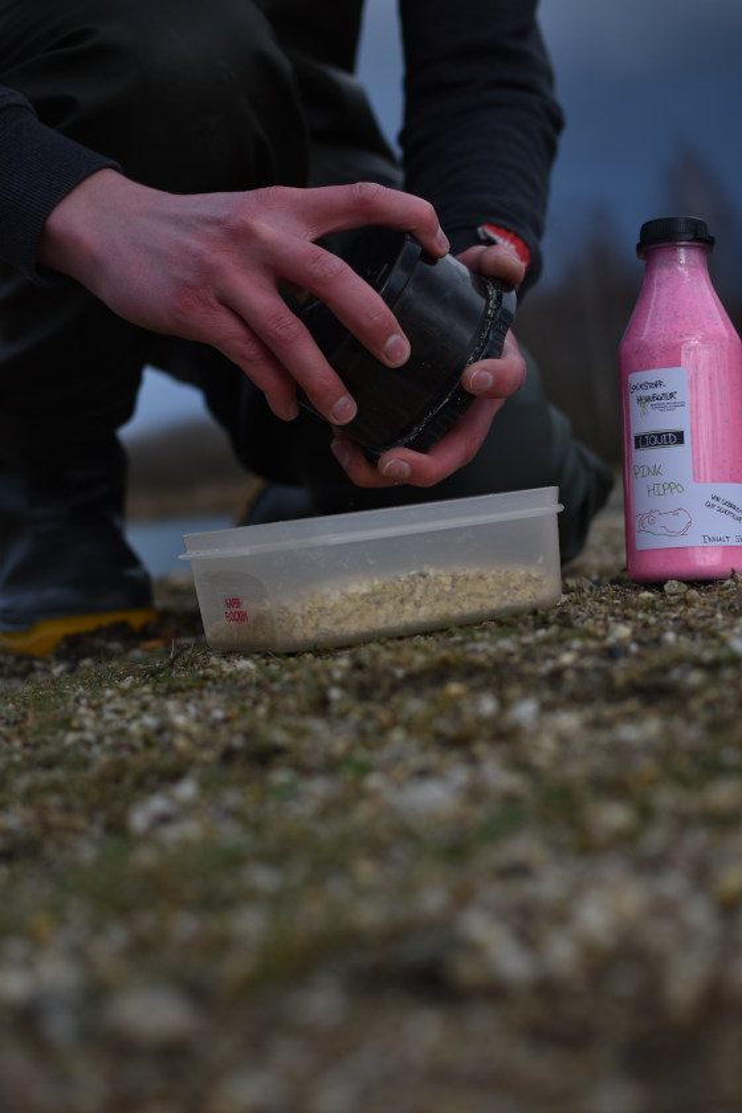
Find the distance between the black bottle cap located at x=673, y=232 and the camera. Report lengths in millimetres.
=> 745mm or so.
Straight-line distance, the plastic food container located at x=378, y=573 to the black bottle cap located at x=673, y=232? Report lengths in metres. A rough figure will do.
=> About 0.23m.
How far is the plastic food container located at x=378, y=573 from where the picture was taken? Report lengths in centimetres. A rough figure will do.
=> 70cm or so.
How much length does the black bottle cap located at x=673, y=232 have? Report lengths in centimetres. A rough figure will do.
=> 3cm end to end.
